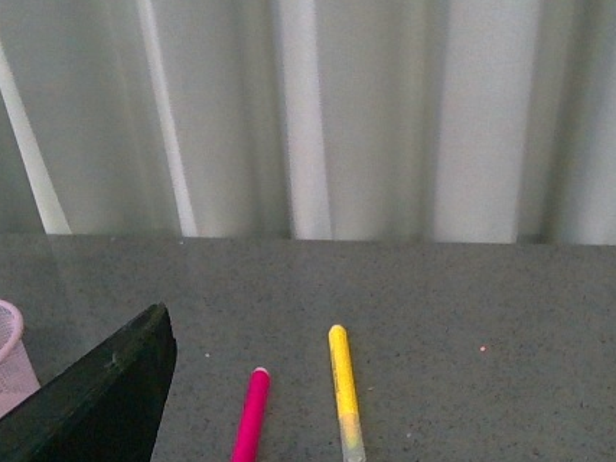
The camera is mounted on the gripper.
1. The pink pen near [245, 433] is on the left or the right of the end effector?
Left
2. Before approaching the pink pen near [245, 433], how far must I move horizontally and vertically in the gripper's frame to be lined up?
Left by 86 mm, down by 286 mm
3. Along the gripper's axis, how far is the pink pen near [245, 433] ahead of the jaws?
195 mm
